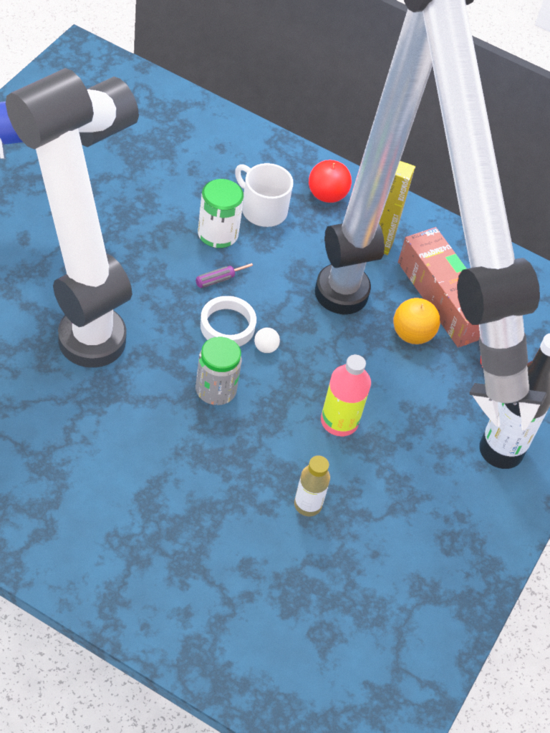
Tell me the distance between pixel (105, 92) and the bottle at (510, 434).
approx 0.86 m

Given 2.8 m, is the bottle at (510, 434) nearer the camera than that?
Yep.

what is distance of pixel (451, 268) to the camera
The camera is 2.31 m from pixel (451, 268).

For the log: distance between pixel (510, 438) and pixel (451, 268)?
Estimated: 0.37 m.

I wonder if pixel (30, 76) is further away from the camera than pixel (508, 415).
Yep.

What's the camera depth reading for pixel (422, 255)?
Estimated at 2.32 m.

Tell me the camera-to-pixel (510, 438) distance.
Looks like 2.09 m.

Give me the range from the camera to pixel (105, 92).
Depth: 2.15 m.

